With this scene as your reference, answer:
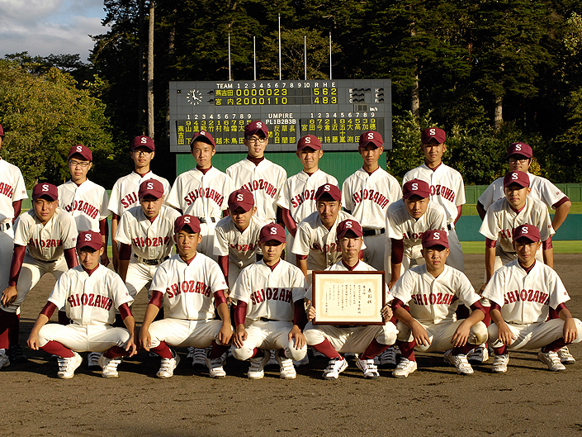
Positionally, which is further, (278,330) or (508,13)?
(508,13)

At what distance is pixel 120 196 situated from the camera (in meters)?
6.52

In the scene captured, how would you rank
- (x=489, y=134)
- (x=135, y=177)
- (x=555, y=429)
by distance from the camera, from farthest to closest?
(x=489, y=134) → (x=135, y=177) → (x=555, y=429)

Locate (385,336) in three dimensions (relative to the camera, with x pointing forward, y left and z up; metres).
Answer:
(5.10, -0.73, -0.91)

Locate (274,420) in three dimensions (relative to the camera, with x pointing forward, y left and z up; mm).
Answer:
(3977, 100, -1226)

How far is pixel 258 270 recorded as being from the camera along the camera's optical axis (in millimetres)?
5452

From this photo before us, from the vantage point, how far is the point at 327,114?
19.4 metres

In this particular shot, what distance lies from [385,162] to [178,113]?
671 cm

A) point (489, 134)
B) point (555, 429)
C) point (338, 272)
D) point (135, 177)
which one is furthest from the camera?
point (489, 134)

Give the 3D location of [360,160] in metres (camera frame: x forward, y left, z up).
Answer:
(21.42, -2.25, 1.88)

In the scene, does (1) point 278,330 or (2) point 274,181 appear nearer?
(1) point 278,330

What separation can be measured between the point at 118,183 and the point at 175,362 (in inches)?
84.6

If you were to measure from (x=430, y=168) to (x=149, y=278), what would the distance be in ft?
9.64

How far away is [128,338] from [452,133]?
35380 millimetres

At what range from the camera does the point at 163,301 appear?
5.86m

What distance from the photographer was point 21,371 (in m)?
5.37

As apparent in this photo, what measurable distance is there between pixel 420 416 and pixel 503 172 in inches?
1259

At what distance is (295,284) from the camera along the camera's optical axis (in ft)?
17.7

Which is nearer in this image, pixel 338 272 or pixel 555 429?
pixel 555 429

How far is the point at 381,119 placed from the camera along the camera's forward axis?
19.5 metres

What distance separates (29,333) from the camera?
23.4 ft

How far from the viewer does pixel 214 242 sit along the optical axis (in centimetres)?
597

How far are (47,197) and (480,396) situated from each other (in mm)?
3886
